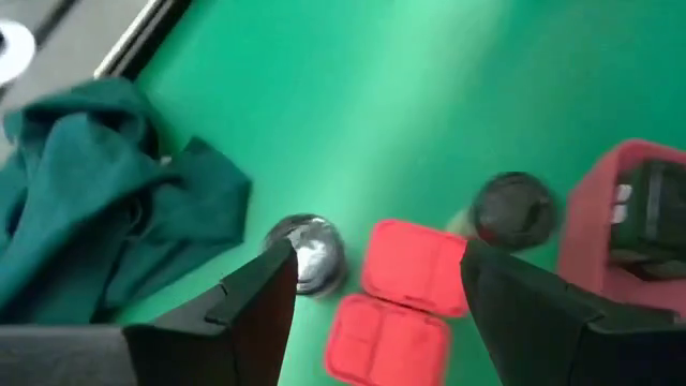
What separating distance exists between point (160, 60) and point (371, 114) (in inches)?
9.09

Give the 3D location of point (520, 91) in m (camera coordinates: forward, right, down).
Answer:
(0.335, 0.169, -0.102)

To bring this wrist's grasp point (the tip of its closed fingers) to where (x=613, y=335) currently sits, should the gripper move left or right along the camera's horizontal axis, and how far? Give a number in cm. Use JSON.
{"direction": "right", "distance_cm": 3.0}

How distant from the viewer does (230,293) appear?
0.228ft

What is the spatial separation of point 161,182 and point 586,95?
0.40 meters

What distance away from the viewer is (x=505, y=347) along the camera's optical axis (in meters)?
0.08

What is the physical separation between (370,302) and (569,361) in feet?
0.48

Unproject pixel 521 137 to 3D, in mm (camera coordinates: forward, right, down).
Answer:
(321, 163, -54)

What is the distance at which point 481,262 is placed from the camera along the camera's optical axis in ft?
0.29

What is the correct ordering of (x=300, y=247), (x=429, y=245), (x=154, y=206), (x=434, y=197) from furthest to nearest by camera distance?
(x=434, y=197), (x=154, y=206), (x=429, y=245), (x=300, y=247)

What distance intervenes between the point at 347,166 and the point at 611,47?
0.29 meters

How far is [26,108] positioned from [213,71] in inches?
6.13

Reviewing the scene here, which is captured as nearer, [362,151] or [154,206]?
[154,206]

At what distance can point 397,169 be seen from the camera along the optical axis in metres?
0.32

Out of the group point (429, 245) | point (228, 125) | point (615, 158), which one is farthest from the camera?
point (228, 125)

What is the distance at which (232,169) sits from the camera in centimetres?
31.7

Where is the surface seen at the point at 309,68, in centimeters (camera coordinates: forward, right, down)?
(35.3, -3.8, -13.1)

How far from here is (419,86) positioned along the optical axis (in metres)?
0.34

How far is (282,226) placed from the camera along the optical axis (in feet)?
0.63

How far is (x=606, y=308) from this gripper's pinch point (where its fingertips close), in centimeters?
6.0

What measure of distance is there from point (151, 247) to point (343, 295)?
0.524ft

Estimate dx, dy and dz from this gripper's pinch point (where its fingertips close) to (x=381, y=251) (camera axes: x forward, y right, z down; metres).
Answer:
(0.102, 0.011, 0.014)

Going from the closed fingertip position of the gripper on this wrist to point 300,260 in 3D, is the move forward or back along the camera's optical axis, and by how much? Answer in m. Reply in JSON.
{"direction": "forward", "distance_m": 0.077}

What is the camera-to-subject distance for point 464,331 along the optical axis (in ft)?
0.89

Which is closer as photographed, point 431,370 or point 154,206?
point 431,370

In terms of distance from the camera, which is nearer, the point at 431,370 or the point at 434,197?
the point at 431,370

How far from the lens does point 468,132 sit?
324mm
